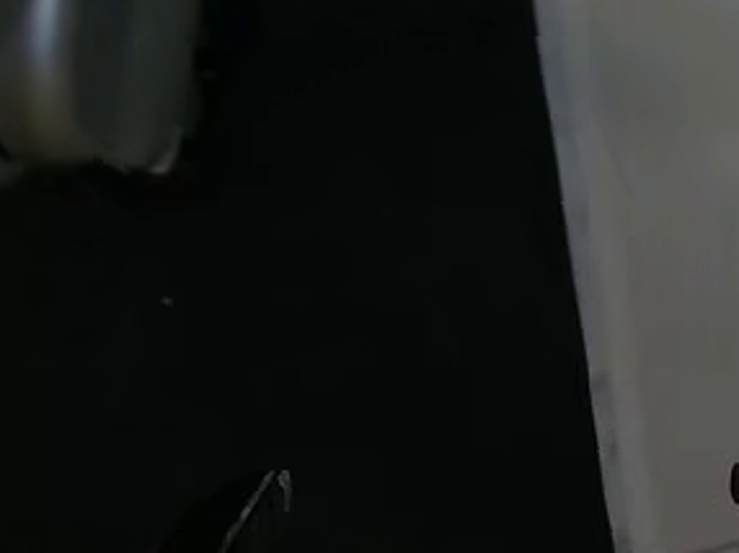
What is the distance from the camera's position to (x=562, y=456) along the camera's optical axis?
681 millimetres

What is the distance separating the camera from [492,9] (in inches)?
24.00

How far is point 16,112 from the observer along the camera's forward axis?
9.20 inches

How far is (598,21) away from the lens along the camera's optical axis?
60.7cm

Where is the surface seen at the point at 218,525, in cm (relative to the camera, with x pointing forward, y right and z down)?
(9.2, -1.3, 2.2)

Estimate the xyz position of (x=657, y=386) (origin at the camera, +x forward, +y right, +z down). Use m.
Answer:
(0.676, 0.191, 0.072)

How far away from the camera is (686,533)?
70.9cm

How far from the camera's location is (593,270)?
0.649 m

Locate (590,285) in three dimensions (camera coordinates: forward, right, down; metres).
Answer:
(0.652, 0.140, 0.006)

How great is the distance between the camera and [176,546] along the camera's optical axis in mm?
91

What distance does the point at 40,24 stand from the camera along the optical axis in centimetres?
22.5

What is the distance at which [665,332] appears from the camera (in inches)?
26.16
